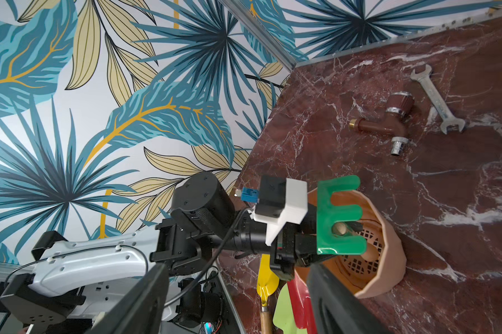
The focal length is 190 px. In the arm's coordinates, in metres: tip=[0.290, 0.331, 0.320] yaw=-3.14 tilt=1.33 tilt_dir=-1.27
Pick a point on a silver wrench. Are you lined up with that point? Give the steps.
Silver wrench: at (436, 101)
Where the gripper would land, going straight down: (420, 320)
Error right in the image ≈ 0.164 m
Error up in the image ≈ 0.263 m
Image right, in the arm's axes = (cos(yaw), sin(yaw)) = (cos(-3.14), sin(-3.14)) = (-1.000, -0.002)
Image up, in the arm's axes = (-sin(yaw), cos(yaw)) = (0.002, -1.000)
Move = error right × image right + error up × image up = 0.164 × (-1.000, -0.002) + 0.263 × (0.002, -1.000) = (-0.163, -0.263) m
New position = tip + move = (0.290, 0.331) + (-0.163, -0.263) = (0.127, 0.068) m
Distance to move = √((-0.163)² + (-0.263)²) = 0.309 m
Lined up (within 0.02 m)? 0.309 ≥ 0.02, so no
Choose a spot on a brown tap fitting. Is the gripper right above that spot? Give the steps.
Brown tap fitting: at (386, 125)
Where the gripper would land, going straight down: (420, 320)
Error right in the image ≈ 0.094 m, after correcting for the viewing angle (in raw pixels, the point is left of the landing spot)
Error up in the image ≈ 0.260 m
Image right, in the arm's axes = (cos(yaw), sin(yaw)) = (cos(-3.14), sin(-3.14)) = (-1.000, -0.002)
Image up, in the arm's axes = (-sin(yaw), cos(yaw)) = (0.002, -1.000)
Move = error right × image right + error up × image up = 0.094 × (-1.000, -0.002) + 0.260 × (0.002, -1.000) = (-0.093, -0.260) m
New position = tip + move = (0.290, 0.331) + (-0.093, -0.260) = (0.197, 0.071) m
Distance to move = √((-0.093)² + (-0.260)²) = 0.276 m
Lined up (within 0.02 m)? 0.276 ≥ 0.02, so no
